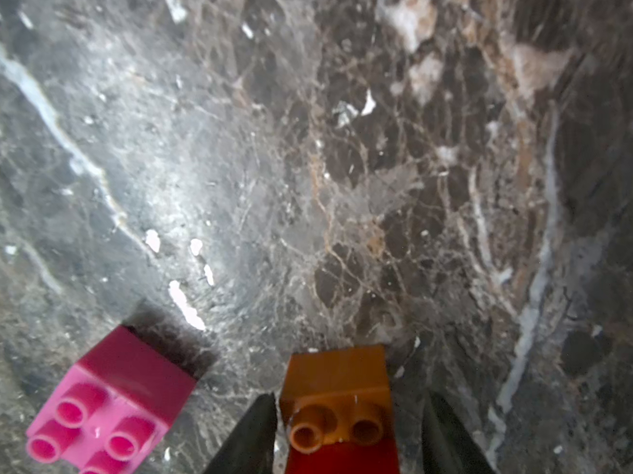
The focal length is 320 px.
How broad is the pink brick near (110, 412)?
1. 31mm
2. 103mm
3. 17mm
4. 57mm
1
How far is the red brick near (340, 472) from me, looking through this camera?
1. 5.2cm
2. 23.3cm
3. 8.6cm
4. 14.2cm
3
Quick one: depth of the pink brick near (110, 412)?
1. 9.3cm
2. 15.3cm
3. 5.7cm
1
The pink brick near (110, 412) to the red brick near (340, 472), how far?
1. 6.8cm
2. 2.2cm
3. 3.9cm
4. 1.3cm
1
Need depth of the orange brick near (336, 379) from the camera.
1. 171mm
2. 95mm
2
